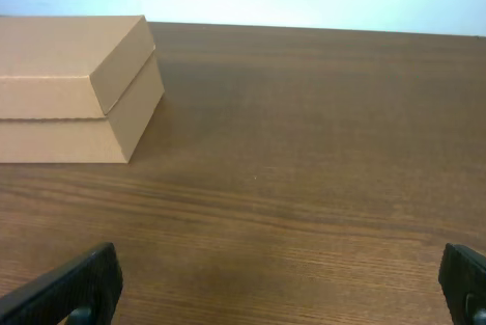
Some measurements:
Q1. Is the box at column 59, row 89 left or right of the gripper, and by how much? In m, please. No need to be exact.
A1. That's 0.19 meters left.

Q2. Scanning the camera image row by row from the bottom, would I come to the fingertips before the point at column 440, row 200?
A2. Yes.

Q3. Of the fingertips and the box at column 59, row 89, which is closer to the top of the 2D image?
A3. The box at column 59, row 89 is closer to the top edge than the fingertips.

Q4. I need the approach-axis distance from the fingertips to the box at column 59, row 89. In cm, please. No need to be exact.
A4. 19 centimeters from the fingertips.

